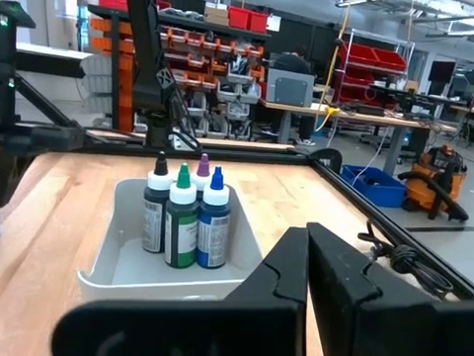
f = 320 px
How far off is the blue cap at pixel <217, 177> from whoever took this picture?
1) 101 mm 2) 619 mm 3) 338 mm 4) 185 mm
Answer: 3)
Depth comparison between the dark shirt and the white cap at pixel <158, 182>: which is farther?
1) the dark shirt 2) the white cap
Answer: 1)
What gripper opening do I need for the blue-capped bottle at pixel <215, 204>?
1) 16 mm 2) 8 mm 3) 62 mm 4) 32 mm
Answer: 4)
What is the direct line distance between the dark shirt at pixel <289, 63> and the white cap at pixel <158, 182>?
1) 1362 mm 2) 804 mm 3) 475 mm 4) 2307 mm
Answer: 4)
